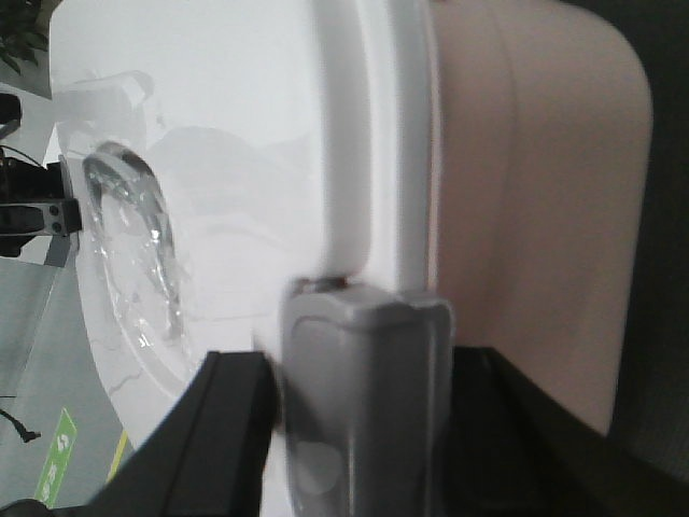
which is deeper the surface at (126, 204) or the surface at (573, 422)
surface at (126, 204)
Compared with the grey latch seen at (362, 409), is the surface at (160, 163) farther from the camera? (Y/N)
Y
Along the viewing direction, how far away is the surface at (508, 45)? (in cm) Just the number.
10.1
Depth estimate for the surface at (313, 296), please. (in cm) Just the number.
9.6
Compute the depth of the surface at (448, 33) in camera coordinates. (in cm) Just the number.
9.3
Please tell me the depth of the surface at (479, 240) as seen from the camera. (in cm) Just the number.
10.5
How much distance lies between the grey latch seen at (362, 409) and the surface at (160, 163), point to point? (in cm) Just the number.
10.0
What's the straight distance from the surface at (508, 45) over to the surface at (573, 422)? (in cm) Just the number.
6.7
